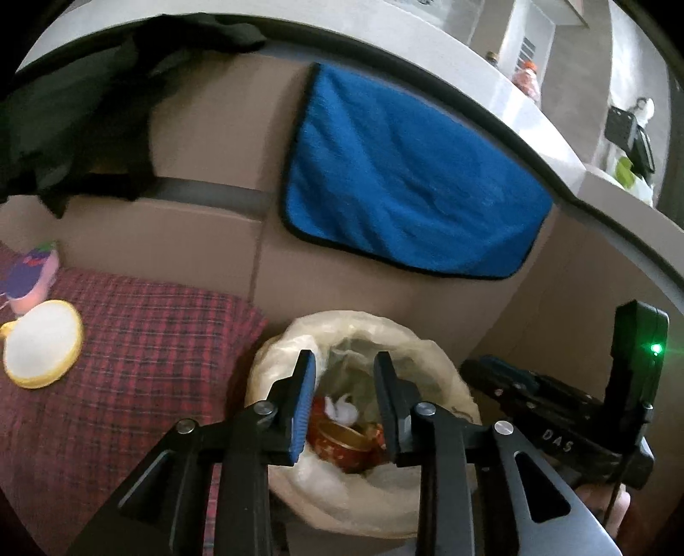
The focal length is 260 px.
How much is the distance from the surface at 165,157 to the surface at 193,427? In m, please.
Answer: 0.232 m.
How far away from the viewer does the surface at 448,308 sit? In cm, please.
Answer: 36.5 cm.
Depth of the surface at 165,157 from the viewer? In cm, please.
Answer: 17.8 cm.
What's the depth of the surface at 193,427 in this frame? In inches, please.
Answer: 2.5 in.
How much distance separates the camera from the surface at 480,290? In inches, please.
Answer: 14.1 in.
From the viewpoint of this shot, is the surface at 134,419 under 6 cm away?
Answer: Nope.
